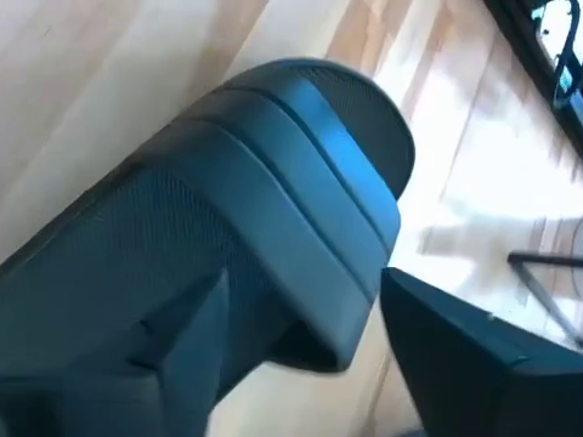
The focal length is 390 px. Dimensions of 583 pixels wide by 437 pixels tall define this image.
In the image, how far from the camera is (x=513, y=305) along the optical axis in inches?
14.71

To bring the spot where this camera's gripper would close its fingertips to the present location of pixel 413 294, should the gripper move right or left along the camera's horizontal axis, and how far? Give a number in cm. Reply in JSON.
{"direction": "right", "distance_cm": 2.0}

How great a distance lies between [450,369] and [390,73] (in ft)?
0.806

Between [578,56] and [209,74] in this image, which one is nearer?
[209,74]

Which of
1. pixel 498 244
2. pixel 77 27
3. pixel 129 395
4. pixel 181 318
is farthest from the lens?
pixel 498 244

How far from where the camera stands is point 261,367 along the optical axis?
212mm

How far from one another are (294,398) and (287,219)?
0.120m

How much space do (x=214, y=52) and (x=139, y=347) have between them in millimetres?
175

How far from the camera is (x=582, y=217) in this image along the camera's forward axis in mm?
471

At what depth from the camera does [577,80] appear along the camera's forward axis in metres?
0.376

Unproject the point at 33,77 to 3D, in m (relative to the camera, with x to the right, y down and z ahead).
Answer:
(-0.103, -0.056, 0.152)

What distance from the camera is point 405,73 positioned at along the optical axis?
288 millimetres

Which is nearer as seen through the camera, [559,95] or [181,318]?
[181,318]

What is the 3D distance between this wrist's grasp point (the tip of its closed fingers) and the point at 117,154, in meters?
0.113

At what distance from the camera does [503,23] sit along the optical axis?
0.355m

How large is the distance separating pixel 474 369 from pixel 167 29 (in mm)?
188

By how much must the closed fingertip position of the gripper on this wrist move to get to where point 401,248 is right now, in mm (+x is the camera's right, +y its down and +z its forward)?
(70, 2, 171)

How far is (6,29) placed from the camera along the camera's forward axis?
0.482ft

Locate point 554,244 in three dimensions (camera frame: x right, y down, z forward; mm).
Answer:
(281, 28, 427)

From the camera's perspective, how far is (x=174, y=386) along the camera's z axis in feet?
0.198

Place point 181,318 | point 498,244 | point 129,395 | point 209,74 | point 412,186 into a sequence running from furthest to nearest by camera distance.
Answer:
point 498,244 → point 412,186 → point 209,74 → point 181,318 → point 129,395

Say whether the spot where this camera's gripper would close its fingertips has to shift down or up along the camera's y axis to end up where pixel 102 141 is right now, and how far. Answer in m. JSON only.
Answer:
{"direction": "up", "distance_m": 0.052}

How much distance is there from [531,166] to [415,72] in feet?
0.629

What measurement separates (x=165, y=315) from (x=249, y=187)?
8.8 centimetres

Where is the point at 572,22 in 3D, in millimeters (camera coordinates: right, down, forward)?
(246, -172, 350)

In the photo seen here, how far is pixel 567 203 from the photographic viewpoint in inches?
17.67
